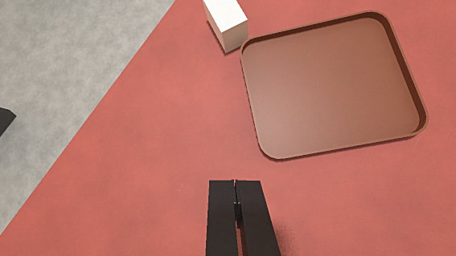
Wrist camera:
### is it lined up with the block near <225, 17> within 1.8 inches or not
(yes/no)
No.

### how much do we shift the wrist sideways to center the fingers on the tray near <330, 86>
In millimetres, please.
Right 104 millimetres.

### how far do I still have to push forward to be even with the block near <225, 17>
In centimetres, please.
About 13.8 centimetres.

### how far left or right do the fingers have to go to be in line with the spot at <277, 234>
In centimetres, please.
Right 4.6 centimetres.

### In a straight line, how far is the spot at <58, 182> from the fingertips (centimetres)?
About 22.6 centimetres.

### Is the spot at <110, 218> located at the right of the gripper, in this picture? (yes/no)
No.

